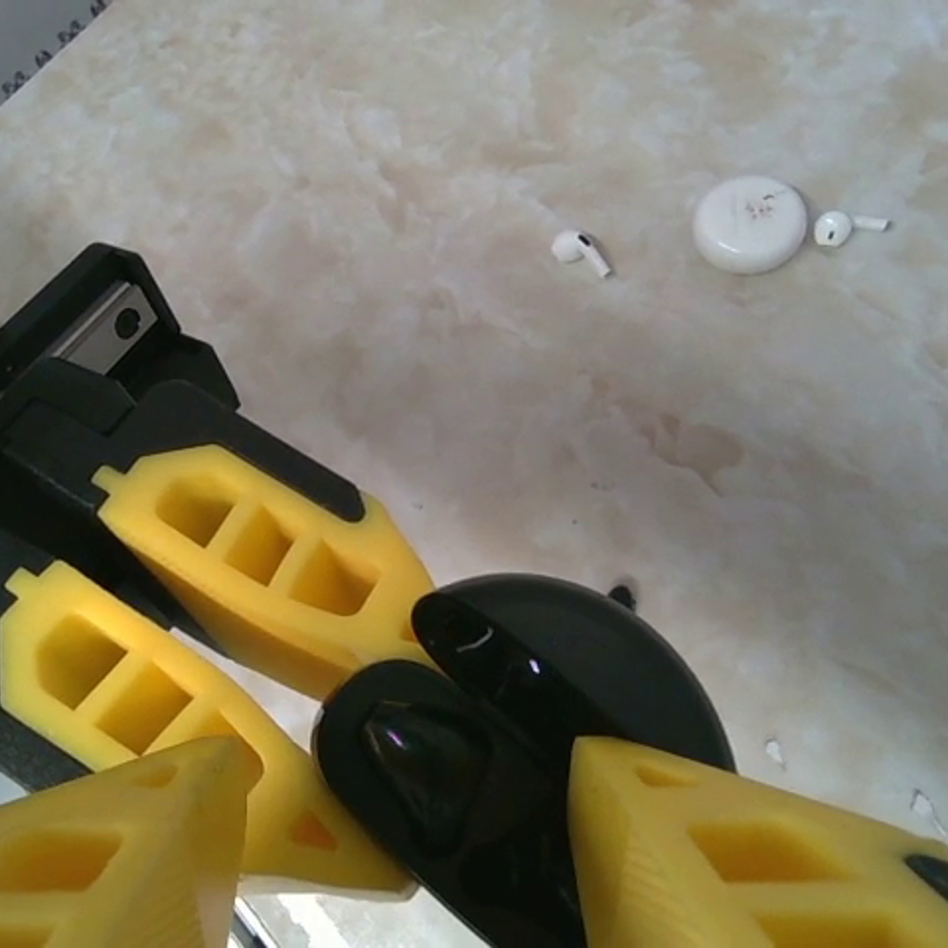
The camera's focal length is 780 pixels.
[request] displacement to the white puck-shaped case @ (753,222), fingertip origin, gripper axes
A rough figure will do. Tell me briefly.
[reply] 16 cm to the right, 3 cm up and 30 cm forward.
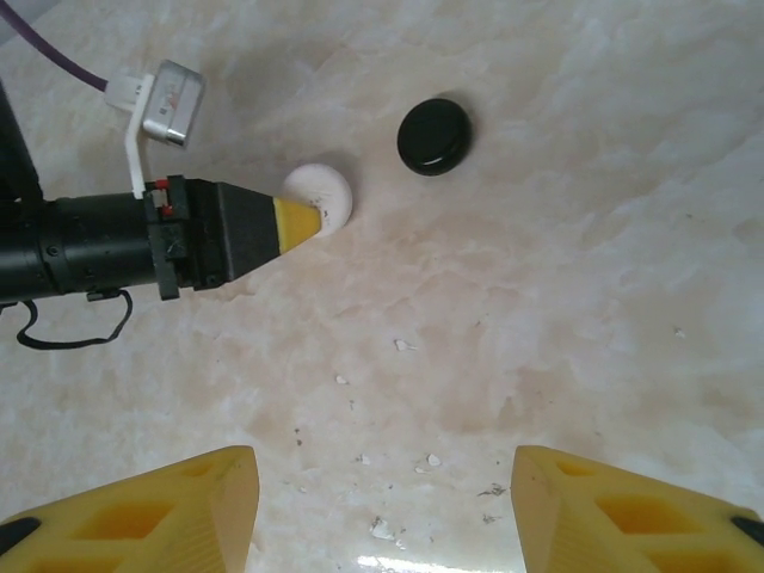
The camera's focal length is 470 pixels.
[request] displacement to the black puck @ (433,135), fingertip origin, gripper axes
A rough figure will do. Tell me briefly.
[reply] 3 cm to the right, 3 cm up and 24 cm forward.
